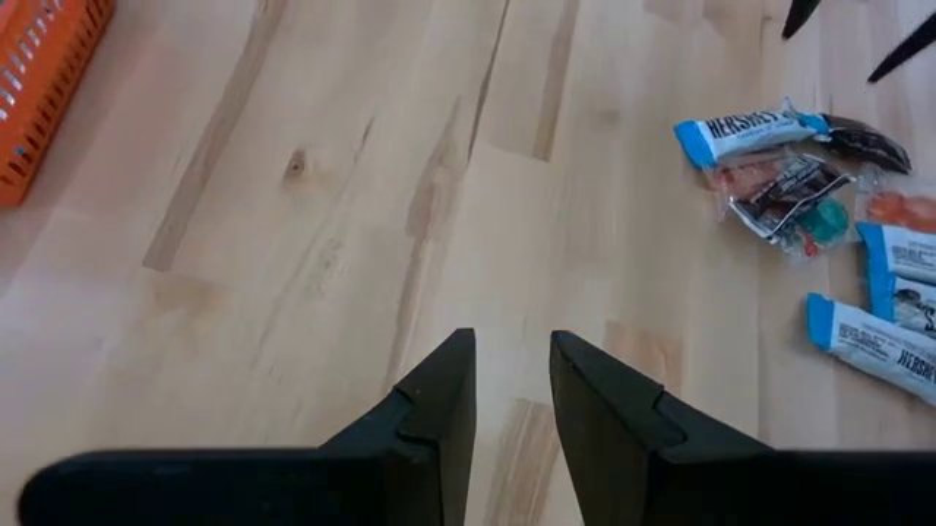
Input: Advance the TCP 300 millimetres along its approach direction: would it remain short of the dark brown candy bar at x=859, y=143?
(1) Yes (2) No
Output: (2) No
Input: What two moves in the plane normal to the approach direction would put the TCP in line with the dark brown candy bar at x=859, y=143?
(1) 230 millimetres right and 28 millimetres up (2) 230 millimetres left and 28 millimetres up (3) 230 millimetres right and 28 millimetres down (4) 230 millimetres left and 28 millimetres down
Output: (1) 230 millimetres right and 28 millimetres up
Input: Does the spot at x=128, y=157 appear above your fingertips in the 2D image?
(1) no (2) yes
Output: (2) yes
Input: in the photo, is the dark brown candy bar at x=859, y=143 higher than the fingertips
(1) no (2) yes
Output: (2) yes
